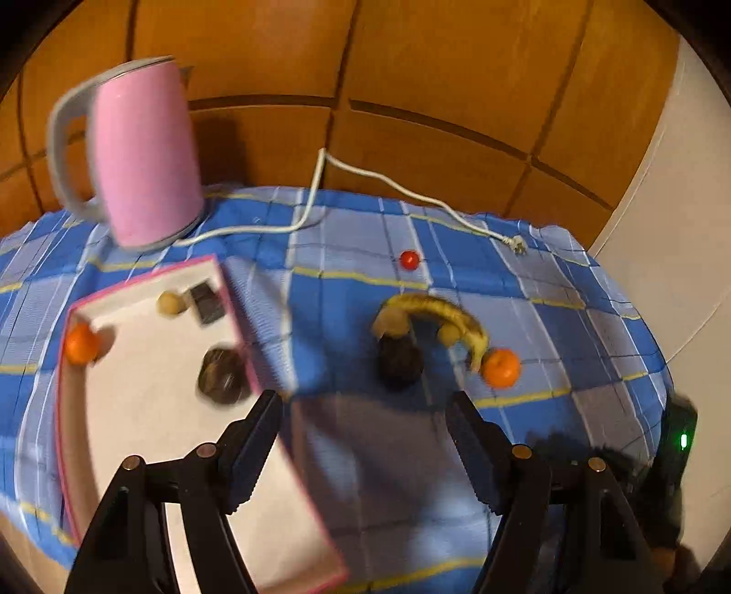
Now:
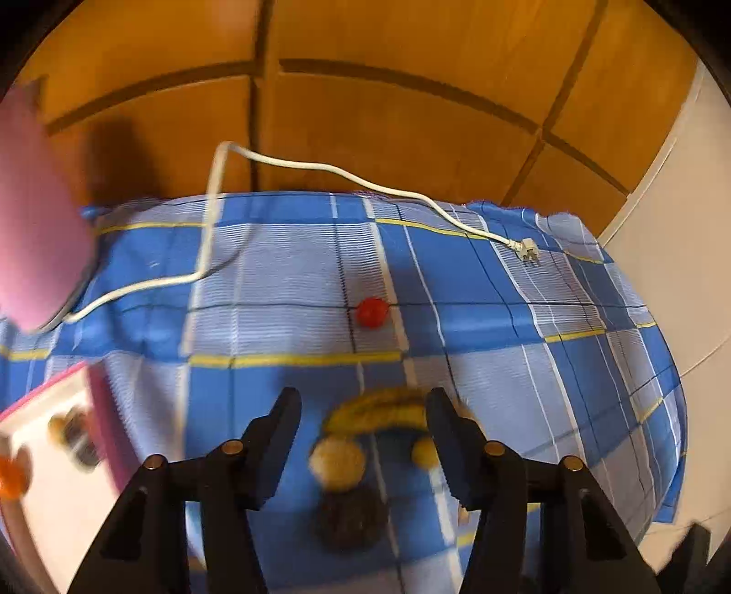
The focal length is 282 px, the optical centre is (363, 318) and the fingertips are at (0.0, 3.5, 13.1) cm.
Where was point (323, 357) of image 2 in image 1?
[379, 280]
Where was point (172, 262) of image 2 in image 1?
[270, 220]
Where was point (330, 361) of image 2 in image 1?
[383, 282]
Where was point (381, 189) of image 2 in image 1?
[413, 196]
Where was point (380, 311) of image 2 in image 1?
[415, 260]
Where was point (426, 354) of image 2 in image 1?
[444, 288]
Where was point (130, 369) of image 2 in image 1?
[246, 268]
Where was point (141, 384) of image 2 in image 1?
[257, 277]
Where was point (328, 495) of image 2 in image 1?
[384, 340]
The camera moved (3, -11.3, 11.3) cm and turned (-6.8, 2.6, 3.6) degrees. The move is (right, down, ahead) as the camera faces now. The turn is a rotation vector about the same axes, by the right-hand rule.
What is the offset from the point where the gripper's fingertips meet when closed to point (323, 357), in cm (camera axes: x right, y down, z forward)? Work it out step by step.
In image 1: (379, 280)
Lens distortion: small
Without the rotation = (379, 280) rotated by (6.8, -2.6, -3.6) degrees = (363, 245)
Parallax in y = 245 - 357 = -112 px
Pixels from centre = 245 - 318 = -73 px
Depth = (focal length * move down - pixels from centre * move ahead) / parallax = (282 * (-11.3) - (-73) * 11.3) / (-112) = (-3186.6 - (-824.9)) / (-112) = -2361.7 / (-112) = 21.1 cm
Right of the camera = (x - centre x) * depth / focal length = (323 - 363) * 21.1 / 282 = -3.0 cm
Down from the camera = (y - centre y) * depth / focal length = (357 - 318) * 21.1 / 282 = 2.9 cm
From the fingertips = (right, down, depth) - fingertips = (-3.0, 2.9, 21.1) - (0.0, 3.5, 13.1) = (-3.0, -0.6, 8.0) cm
Between the fingers? no
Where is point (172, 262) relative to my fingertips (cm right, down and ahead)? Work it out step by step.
In image 1: (270, 220)
Lens distortion: significant, but it mostly cancels in the depth
Without the rotation = (270, 220) rotated by (6.8, -2.6, -3.6) degrees = (243, 186)
Parallax in y = 186 - 262 = -76 px
Pixels from centre = 186 - 318 = -132 px
Depth = (focal length * move down - pixels from centre * move ahead) / parallax = (282 * (-11.3) - (-132) * 11.3) / (-76) = (-3186.6 - (-1491.6)) / (-76) = -1695 / (-76) = 22.3 cm
Right of the camera ≈ -18.5 cm
Down from the camera ≈ -5.4 cm
From the fingertips = (right, down, depth) - fingertips = (-18.5, -5.4, 22.3) - (0.0, 3.5, 13.1) = (-18.5, -8.9, 9.2) cm
Between the fingers? no
